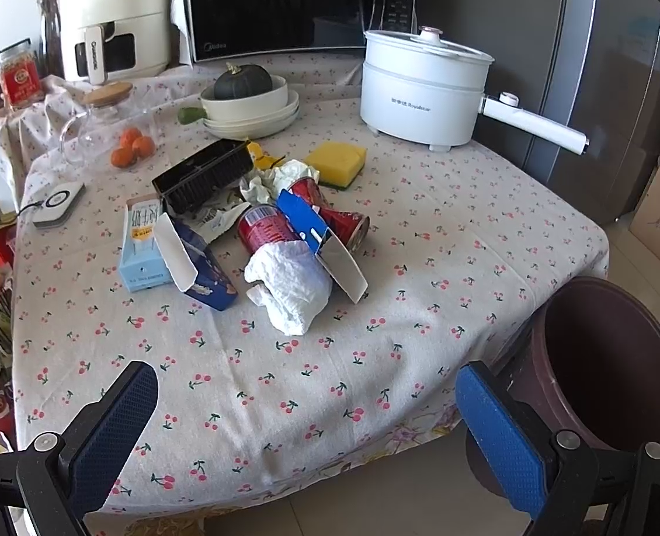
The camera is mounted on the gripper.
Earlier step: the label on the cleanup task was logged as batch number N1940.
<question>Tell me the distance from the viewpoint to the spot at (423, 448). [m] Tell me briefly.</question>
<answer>0.510m or so.</answer>
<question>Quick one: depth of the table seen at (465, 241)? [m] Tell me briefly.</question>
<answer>Approximately 0.387m.</answer>
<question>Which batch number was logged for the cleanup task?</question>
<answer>The batch number logged was N1940.</answer>
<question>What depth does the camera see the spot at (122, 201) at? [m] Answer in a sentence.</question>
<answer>That's 0.425m.</answer>
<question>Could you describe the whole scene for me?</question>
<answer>A table with a cherry-patterned cloth has a pile of rubbish in the middle, including crushed red cans, torn cardboard, crumpled white paper and a black tray, with a yellow sponge beside it. Kitchen things stand towards the back, such as a white pot with a long handle, stacked bowls and a glass jug with orange items in or behind it. A dark open bin sits on the floor to the right, and two blue-padded gripper fingers reach in from the bottom.</answer>
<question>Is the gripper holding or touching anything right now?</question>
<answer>No, nothing.</answer>
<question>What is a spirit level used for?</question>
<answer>It is used to check whether a surface is perfectly horizontal or vertical.</answer>
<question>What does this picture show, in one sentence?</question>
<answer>It shows a robot gripper's open fingers in front of a cloth-covered kitchen table with a pile of rubbish on it and a bin beside it.</answer>
